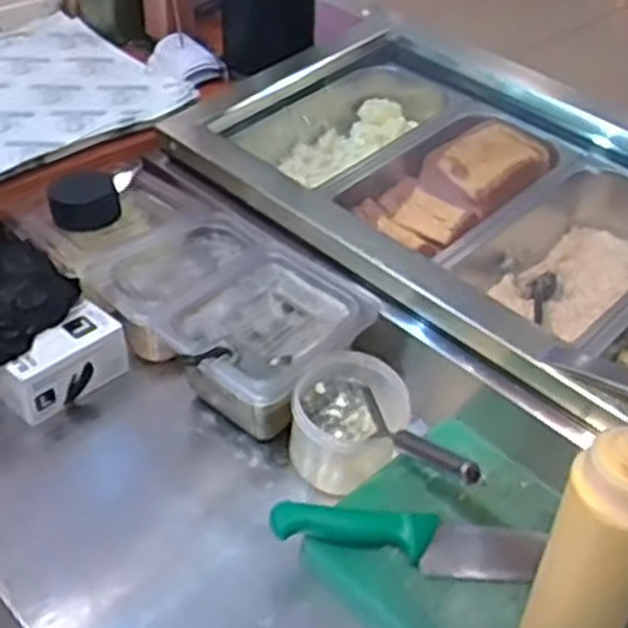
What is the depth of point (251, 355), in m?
0.779
